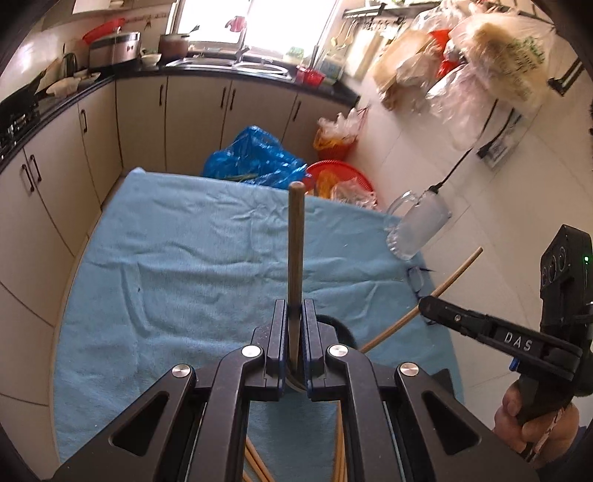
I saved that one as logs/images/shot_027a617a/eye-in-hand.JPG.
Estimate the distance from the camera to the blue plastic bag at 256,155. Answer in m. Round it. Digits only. 0.73
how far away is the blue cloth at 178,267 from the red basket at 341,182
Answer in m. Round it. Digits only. 0.74
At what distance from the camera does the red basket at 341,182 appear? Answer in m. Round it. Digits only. 0.88
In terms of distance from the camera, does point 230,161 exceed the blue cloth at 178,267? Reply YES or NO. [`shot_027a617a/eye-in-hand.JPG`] YES
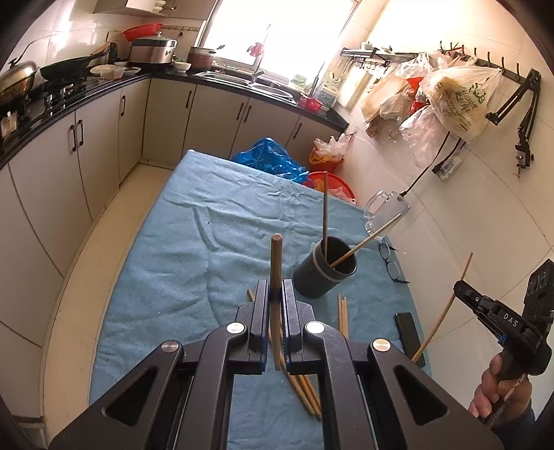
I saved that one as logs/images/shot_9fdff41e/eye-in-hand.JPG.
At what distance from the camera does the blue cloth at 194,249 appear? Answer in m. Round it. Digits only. 0.36
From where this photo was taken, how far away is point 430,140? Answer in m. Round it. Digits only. 0.61
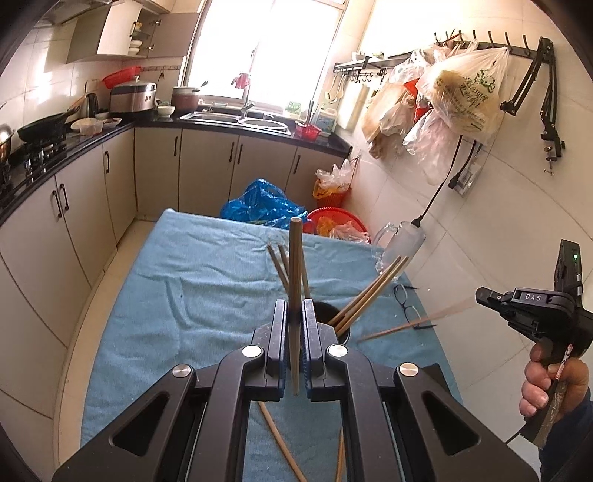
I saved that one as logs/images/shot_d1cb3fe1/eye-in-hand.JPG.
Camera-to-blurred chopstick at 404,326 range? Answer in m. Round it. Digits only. 0.44
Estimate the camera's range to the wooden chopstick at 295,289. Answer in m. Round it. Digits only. 0.12
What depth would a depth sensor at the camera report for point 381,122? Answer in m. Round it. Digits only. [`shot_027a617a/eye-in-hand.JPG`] 0.89
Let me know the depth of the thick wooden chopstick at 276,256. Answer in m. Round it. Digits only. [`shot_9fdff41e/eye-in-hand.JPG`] 0.11
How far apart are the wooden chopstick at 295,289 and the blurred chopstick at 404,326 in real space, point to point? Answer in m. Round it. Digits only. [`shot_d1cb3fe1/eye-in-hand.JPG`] 0.43
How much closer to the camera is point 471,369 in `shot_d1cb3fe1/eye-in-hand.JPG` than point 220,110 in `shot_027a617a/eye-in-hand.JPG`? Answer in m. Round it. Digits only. 0.63
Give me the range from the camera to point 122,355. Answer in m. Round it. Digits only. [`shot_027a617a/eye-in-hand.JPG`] 0.20
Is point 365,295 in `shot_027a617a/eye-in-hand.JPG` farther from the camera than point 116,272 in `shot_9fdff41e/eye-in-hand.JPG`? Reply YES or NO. NO
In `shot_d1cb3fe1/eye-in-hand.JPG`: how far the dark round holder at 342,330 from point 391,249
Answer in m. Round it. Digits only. 0.34
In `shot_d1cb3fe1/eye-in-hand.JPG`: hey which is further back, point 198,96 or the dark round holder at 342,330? point 198,96
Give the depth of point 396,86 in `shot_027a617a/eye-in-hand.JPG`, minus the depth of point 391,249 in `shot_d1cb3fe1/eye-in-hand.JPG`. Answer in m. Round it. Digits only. 0.11
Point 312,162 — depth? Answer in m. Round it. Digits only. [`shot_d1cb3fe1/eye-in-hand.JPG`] 1.40
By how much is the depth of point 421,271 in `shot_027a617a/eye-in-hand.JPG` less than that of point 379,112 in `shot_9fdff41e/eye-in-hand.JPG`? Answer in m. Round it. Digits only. 0.41
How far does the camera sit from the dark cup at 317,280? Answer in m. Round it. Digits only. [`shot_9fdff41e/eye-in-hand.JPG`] 0.35
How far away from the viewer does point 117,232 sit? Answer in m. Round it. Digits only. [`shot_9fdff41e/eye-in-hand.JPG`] 1.02
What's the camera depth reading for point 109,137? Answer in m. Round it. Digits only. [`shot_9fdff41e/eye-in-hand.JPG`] 0.82
